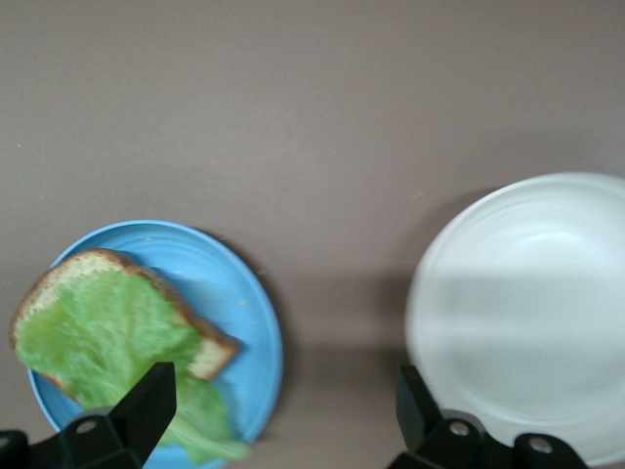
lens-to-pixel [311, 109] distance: 289 millimeters
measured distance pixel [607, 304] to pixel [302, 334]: 222 millimeters
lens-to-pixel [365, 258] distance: 288 millimeters
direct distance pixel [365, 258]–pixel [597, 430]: 200 millimeters
